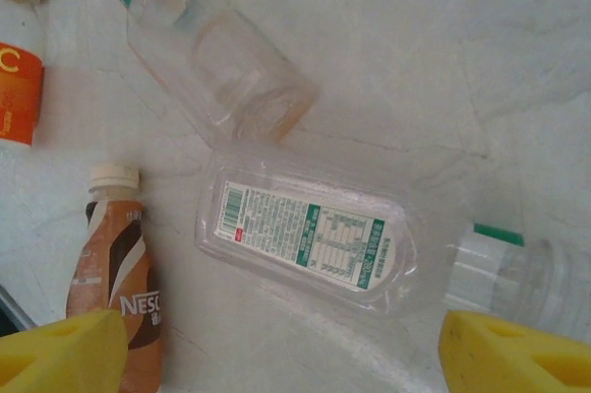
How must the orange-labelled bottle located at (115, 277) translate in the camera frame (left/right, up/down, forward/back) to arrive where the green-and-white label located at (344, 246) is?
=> 126 millimeters right / 33 millimeters up / 86 millimeters back
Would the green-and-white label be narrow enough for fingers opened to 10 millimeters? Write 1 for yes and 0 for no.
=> 0
